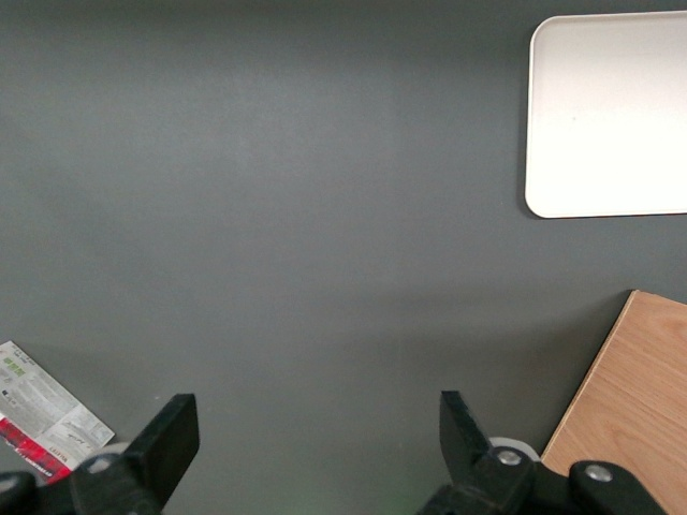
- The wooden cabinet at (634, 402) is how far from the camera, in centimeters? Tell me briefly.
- Measured from the camera, the wooden cabinet at (634, 402) is 53 cm away.
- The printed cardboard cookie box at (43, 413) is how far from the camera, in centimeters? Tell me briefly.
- Measured from the camera, the printed cardboard cookie box at (43, 413) is 59 cm away.
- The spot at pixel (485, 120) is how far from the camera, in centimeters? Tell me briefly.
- Measured from the camera, the spot at pixel (485, 120) is 57 cm away.
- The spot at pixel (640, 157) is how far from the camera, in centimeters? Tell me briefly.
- Measured from the camera, the spot at pixel (640, 157) is 58 cm away.
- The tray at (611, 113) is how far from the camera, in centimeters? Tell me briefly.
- Measured from the camera, the tray at (611, 113) is 57 cm away.
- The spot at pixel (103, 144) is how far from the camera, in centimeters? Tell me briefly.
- Measured from the camera, the spot at pixel (103, 144) is 58 cm away.
